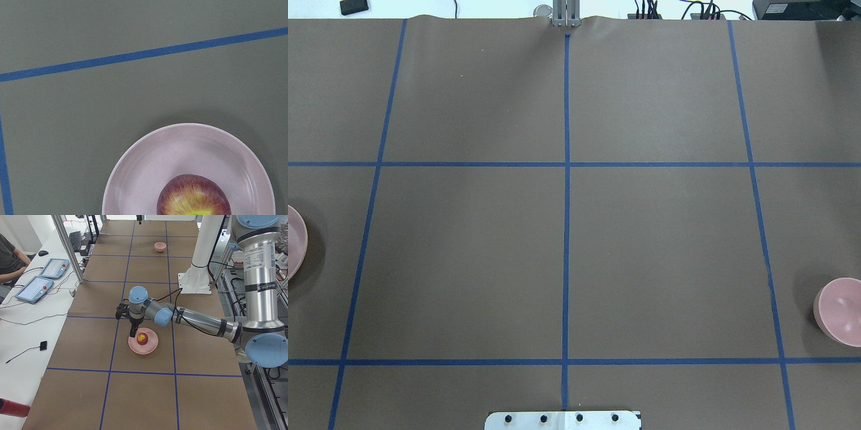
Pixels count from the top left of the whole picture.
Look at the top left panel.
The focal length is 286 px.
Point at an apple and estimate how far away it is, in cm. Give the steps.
Pixel: (193, 207)
Edges: (157, 206), (229, 206)
Span in the image = 229 − 157 = 72 px
Physical span ≈ 7.4 cm
Distance from the camera = focal length × physical span / span in the image = 286 × 7.4 / 72 = 29.4 cm
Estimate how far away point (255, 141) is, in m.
0.366
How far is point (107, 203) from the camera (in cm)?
32.4
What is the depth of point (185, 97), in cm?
36.7
